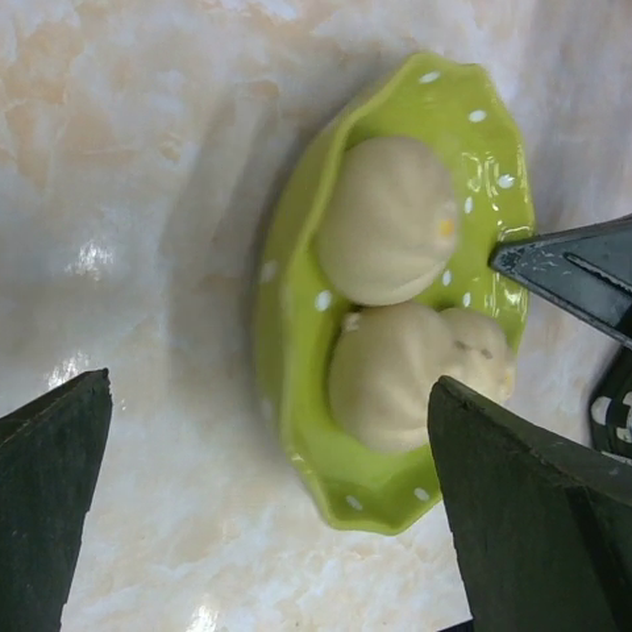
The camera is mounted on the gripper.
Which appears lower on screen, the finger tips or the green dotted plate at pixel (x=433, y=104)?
The finger tips
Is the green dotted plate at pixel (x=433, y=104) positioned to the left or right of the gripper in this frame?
Right
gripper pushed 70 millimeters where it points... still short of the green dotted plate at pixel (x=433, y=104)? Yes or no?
Yes
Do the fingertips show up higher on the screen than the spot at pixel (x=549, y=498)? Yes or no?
Yes
